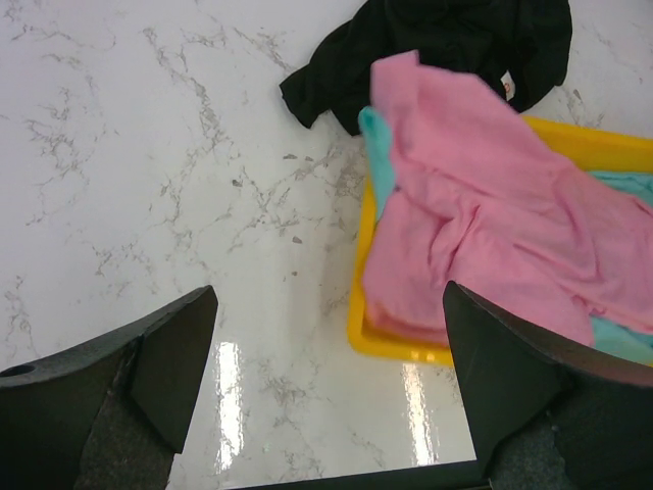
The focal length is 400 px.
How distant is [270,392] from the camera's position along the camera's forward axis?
0.359 m

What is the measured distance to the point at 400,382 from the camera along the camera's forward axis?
37.2 cm

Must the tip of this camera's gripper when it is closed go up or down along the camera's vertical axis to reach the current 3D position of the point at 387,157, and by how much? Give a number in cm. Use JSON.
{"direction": "up", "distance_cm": 9.3}

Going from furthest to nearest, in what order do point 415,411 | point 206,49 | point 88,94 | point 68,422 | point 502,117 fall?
1. point 206,49
2. point 88,94
3. point 415,411
4. point 502,117
5. point 68,422

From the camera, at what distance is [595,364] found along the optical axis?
0.077 meters

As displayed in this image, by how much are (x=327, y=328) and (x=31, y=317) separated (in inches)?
10.56

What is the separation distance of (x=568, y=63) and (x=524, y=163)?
231 mm

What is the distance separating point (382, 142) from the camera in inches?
13.12

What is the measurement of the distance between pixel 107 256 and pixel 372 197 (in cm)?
25.6

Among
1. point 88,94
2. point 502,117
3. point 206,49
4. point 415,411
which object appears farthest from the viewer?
point 206,49

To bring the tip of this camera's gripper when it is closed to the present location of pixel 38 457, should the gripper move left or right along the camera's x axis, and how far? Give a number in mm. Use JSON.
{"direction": "left", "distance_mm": 45}

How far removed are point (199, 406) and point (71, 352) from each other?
11.60 inches

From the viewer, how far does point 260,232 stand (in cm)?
39.7

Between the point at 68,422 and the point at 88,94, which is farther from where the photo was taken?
the point at 88,94

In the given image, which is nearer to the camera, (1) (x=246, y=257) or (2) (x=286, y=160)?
(1) (x=246, y=257)

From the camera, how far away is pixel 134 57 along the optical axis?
0.436 m

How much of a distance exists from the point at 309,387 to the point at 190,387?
25.6 centimetres

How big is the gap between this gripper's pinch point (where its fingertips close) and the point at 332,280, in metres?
0.243

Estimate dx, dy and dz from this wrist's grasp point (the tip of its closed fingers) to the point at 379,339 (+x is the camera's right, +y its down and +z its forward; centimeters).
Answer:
(3.9, 5.5, 16.9)

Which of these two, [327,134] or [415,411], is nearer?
[415,411]

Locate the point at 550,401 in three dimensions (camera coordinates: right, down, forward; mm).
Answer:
(43, 30, 77)

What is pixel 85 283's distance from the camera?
0.369 metres

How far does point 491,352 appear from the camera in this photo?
0.349ft

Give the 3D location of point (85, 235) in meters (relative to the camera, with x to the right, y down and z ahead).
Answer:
(-0.237, -0.011, 0.380)

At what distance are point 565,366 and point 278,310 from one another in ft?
1.053

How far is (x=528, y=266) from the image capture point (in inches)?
13.72

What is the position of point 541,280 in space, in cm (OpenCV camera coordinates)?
(18.2, 2.9, 34.6)
